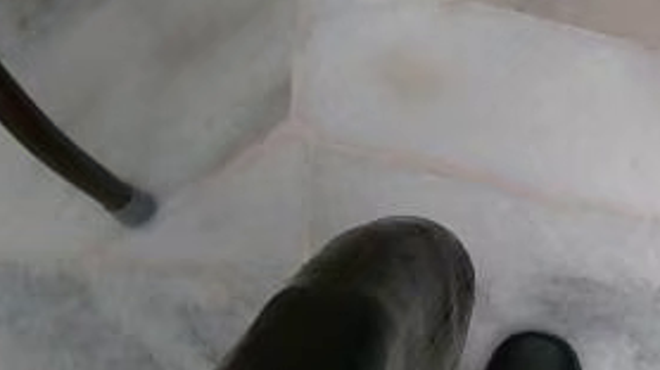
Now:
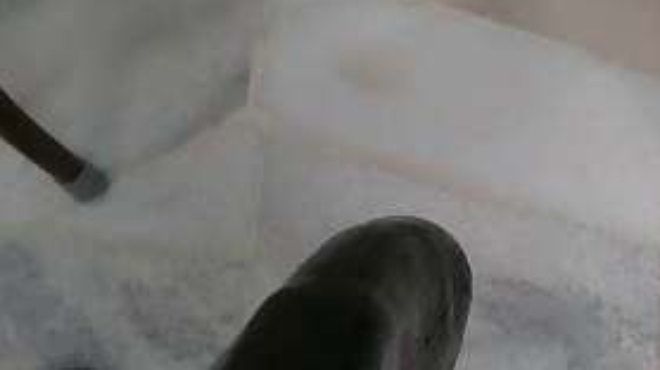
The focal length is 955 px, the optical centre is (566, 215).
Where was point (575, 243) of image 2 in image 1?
[634, 236]
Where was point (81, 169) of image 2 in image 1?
[130, 194]
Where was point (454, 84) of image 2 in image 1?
[500, 83]
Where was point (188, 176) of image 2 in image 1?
[237, 194]
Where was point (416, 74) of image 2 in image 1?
[461, 76]
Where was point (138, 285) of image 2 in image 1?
[195, 307]
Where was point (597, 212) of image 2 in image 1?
[653, 204]
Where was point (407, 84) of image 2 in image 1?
[452, 86]
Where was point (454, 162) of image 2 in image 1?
[506, 162]
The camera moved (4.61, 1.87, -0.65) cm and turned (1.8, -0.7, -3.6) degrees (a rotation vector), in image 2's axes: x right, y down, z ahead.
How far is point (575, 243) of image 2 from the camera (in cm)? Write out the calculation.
In image 1: (634, 236)
Lens distortion: small
Without the rotation = (634, 236) rotated by (-1.8, 0.7, 3.6) degrees = (643, 271)
Disparity in x = 643 - 575 = 68 px
Pixels from centre = 643 - 566 = 77 px
Depth = (focal length * move right - pixels from centre * move ahead) / disparity = (955 * 4.61 - 77 * (-0.65)) / 68 = (4402.55 - (-50.05)) / 68 = 4452.6 / 68 = 65.5 cm
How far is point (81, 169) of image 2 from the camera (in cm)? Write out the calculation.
In image 1: (130, 194)
Lens distortion: small
Without the rotation = (130, 194) rotated by (-1.8, 0.7, 3.6) degrees = (146, 197)
Disparity in x = 146 - 81 = 65 px
Pixels from centre = 146 - 566 = -420 px
Depth = (focal length * move right - pixels from centre * move ahead) / disparity = (955 * 4.61 - (-420) * (-0.65)) / 65 = (4402.55 - 273) / 65 = 4129.55 / 65 = 63.5 cm
